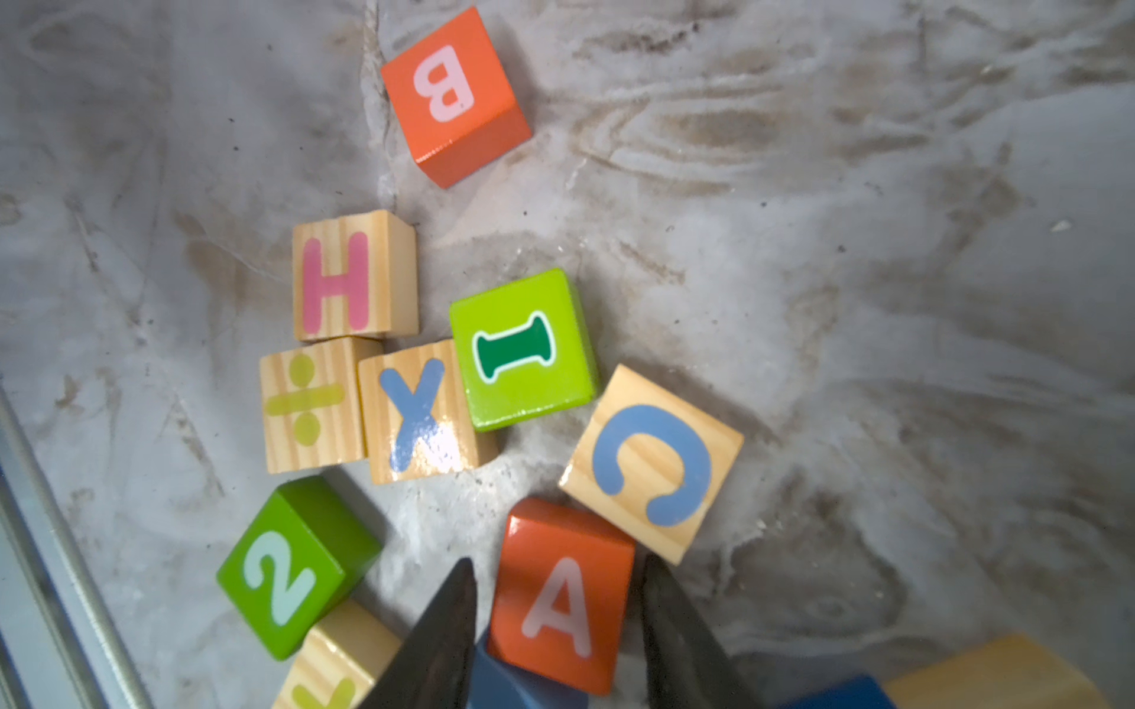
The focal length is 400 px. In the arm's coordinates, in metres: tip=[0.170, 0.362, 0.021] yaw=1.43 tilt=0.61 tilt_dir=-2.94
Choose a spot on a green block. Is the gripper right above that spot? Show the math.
Green block: pixel (305, 552)
Spot straight below the gripper: (561, 578)
Offset right in the picture ≈ -0.063 m
Offset up in the picture ≈ 0.004 m
Picture right, in the arm's axes = (cos(yaw), sin(yaw)) = (cos(1.43), sin(1.43)) = (0.140, 0.990)
Picture up, in the arm's axes = (-sin(yaw), cos(yaw)) = (-0.990, 0.140)
Move = offset right · picture right + offset up · picture up = -0.063 · (0.140, 0.990) + 0.004 · (-0.990, 0.140) = (-0.013, -0.062) m
Goal = tip + move = (0.170, 0.362) + (-0.013, -0.062) = (0.157, 0.300) m
Distance to move = √((-0.013)² + (-0.062)²) = 0.063 m
Lined up (within 0.02 m)? 0.063 ≥ 0.02, so no
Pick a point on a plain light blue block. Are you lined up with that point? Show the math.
Plain light blue block: pixel (502, 680)
Spot straight below the gripper: (561, 578)
Offset right in the picture ≈ -0.011 m
Offset up in the picture ≈ -0.018 m
Picture right, in the arm's axes = (cos(yaw), sin(yaw)) = (cos(1.43), sin(1.43)) = (0.140, 0.990)
Picture up, in the arm's axes = (-sin(yaw), cos(yaw)) = (-0.990, 0.140)
Move = offset right · picture right + offset up · picture up = -0.011 · (0.140, 0.990) + (-0.018) · (-0.990, 0.140) = (0.016, -0.013) m
Goal = tip + move = (0.170, 0.362) + (0.016, -0.013) = (0.186, 0.349) m
Distance to move = √(0.016² + (-0.013)²) = 0.021 m
Lined up (within 0.02 m)? 0.021 ≥ 0.02, so no
